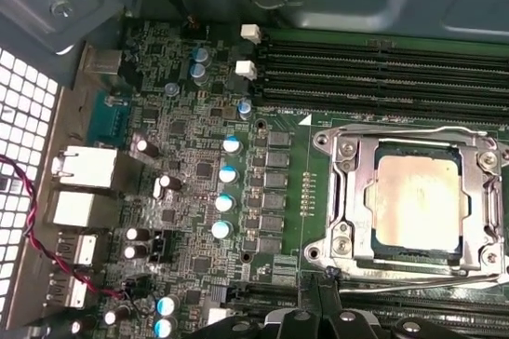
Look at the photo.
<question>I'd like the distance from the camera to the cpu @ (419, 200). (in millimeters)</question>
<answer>About 175 mm.</answer>
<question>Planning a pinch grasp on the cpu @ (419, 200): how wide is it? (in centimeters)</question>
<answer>About 4.5 cm.</answer>
